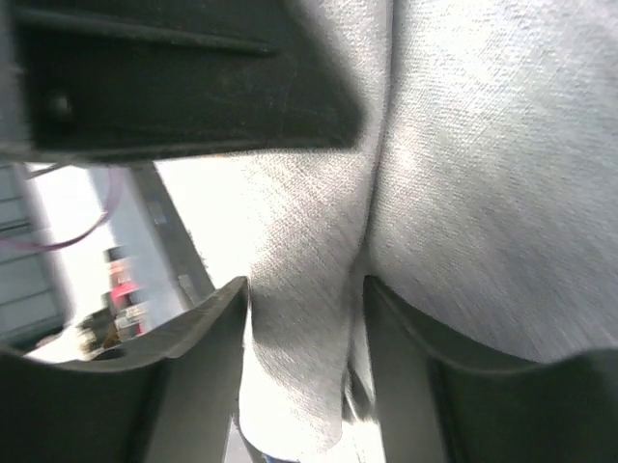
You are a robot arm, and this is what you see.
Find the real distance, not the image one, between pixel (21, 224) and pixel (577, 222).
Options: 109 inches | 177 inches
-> 109 inches
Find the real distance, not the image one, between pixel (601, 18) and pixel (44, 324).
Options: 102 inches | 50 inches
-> 102 inches
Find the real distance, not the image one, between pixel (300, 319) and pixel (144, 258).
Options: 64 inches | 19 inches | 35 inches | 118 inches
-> 19 inches
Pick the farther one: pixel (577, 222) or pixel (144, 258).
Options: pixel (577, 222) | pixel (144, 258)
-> pixel (144, 258)
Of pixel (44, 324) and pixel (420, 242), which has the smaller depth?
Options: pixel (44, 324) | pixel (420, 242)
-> pixel (420, 242)
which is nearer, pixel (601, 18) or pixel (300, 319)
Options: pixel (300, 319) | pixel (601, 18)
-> pixel (601, 18)
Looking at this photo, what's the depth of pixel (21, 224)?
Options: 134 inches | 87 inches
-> 87 inches
